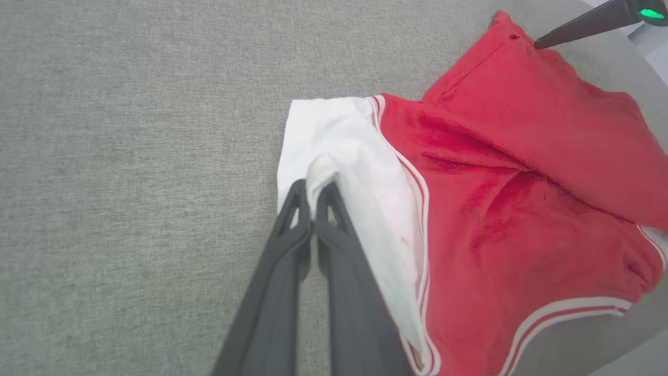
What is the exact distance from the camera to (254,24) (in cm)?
22.6

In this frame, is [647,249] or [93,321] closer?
[93,321]

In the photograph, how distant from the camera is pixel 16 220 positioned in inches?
5.52

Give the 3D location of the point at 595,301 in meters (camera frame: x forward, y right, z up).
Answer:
(0.238, 0.204, -0.089)

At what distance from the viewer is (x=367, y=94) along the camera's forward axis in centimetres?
23.1

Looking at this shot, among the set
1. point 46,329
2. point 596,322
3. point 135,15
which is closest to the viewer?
point 46,329

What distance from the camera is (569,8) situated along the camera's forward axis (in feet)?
1.458

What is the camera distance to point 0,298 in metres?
0.130

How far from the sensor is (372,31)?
0.263 meters

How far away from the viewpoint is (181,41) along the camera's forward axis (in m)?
0.200

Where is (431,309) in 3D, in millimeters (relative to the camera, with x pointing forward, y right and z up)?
(181, 57, -70)

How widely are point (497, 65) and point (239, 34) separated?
23.2cm

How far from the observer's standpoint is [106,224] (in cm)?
15.2

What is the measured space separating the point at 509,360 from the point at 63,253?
0.851ft

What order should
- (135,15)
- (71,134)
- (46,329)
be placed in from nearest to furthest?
(46,329)
(71,134)
(135,15)

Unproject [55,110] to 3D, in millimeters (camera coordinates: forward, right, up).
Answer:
(161, -157, 44)

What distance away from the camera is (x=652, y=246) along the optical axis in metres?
0.260

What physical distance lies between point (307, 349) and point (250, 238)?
66 mm

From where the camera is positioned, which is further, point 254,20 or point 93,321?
point 254,20

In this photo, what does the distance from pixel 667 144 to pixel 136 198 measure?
0.564 metres

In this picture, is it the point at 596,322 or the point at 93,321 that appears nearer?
the point at 93,321

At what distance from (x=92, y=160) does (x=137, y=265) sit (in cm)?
6.3

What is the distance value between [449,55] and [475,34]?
0.211 feet
